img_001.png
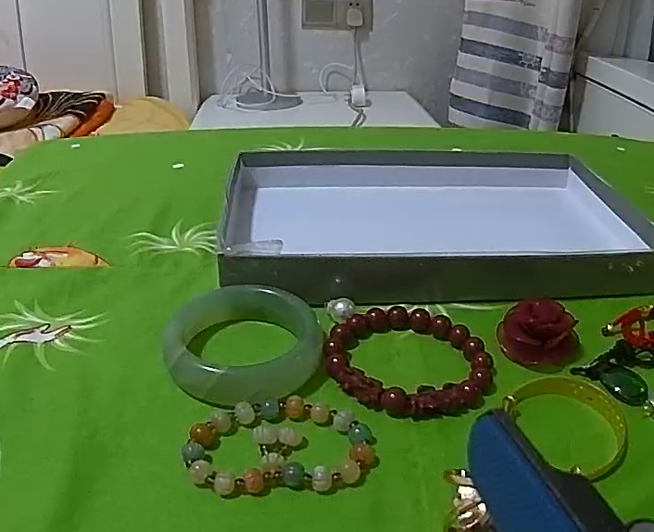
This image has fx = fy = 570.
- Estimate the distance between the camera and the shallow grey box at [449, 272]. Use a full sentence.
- The distance between the camera and the shallow grey box at [449, 272] comes out to 31.4 cm.
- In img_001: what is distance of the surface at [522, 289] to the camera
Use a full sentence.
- The z-distance from the camera to the surface at [522, 289] is 32.4 cm.
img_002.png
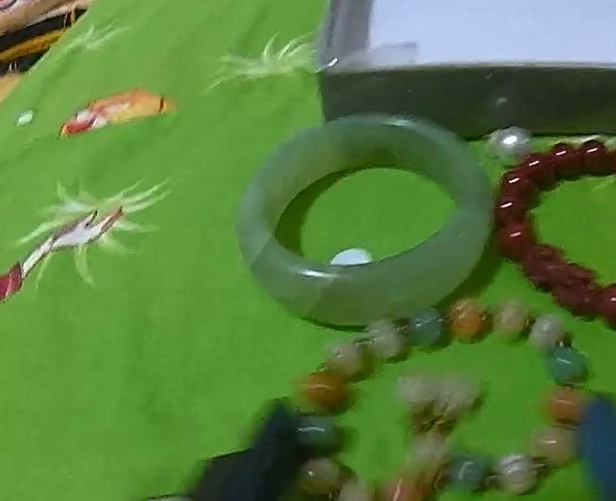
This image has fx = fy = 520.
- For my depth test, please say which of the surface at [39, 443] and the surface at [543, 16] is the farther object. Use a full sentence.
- Checking the surface at [39, 443] against the surface at [543, 16], the farther from the camera turns out to be the surface at [543, 16].
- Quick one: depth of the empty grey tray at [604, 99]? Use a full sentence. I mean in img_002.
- Seen from the camera, the empty grey tray at [604, 99] lies at a depth of 16.0 cm.
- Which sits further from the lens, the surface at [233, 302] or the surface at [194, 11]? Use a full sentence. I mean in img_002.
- Of the pair the surface at [194, 11] and the surface at [233, 302], the one farther out is the surface at [194, 11].
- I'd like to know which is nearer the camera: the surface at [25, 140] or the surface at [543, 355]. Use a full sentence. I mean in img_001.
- Looking at the surface at [25, 140] and the surface at [543, 355], what sits nearer the lens is the surface at [543, 355].
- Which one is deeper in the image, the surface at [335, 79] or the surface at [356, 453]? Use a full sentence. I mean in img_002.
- Of the surface at [356, 453] and the surface at [335, 79], the more remote from the camera is the surface at [335, 79].
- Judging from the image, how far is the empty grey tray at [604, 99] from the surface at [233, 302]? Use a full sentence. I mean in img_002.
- Going straight from the empty grey tray at [604, 99] to the surface at [233, 302] covers 14.6 cm.
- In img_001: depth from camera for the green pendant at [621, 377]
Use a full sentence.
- From the lens, the green pendant at [621, 377] is about 26.3 cm away.
